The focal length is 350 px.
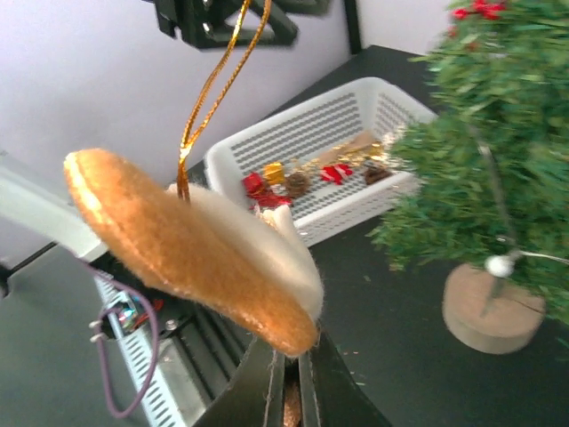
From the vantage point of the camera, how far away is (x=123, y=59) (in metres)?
0.644

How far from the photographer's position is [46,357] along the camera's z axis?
0.559 metres

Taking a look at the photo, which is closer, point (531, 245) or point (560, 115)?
point (560, 115)

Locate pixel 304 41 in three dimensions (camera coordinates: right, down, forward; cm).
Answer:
(5.8, -42.8, 85.6)

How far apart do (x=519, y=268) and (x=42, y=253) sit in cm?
84.3

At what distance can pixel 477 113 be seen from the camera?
0.686 feet

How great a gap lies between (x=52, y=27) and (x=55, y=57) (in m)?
0.046

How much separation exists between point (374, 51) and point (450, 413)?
84.1cm

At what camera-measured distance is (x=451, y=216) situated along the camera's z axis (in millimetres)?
273

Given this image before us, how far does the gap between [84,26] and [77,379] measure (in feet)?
1.881

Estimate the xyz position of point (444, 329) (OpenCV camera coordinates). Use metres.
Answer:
(0.198, 0.140, 0.420)

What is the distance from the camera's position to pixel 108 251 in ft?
1.542

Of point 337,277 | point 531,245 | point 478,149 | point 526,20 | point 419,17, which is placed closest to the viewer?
point 526,20

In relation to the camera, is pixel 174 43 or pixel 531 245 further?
pixel 174 43

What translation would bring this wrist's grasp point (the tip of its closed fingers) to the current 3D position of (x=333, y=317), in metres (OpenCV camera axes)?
(0.069, 0.105, 0.375)

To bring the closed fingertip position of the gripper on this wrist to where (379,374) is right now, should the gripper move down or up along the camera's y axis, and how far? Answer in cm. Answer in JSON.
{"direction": "down", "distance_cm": 15.6}

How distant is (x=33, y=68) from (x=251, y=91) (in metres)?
0.430

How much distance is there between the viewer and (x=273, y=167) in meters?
0.645

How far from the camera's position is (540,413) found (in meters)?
0.344

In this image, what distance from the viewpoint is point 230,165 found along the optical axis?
2.115 ft

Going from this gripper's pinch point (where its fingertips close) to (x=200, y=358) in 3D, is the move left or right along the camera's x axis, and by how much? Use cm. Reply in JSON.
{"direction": "left", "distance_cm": 11.6}

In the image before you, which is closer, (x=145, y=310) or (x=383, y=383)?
(x=383, y=383)

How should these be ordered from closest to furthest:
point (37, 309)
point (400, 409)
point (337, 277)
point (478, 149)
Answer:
1. point (478, 149)
2. point (400, 409)
3. point (337, 277)
4. point (37, 309)

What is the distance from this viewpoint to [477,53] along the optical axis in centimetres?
19.4

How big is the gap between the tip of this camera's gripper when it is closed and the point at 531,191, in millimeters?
189

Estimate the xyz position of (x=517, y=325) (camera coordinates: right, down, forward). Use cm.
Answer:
(24.5, 11.4, 35.5)

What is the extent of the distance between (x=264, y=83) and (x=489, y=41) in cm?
70.7
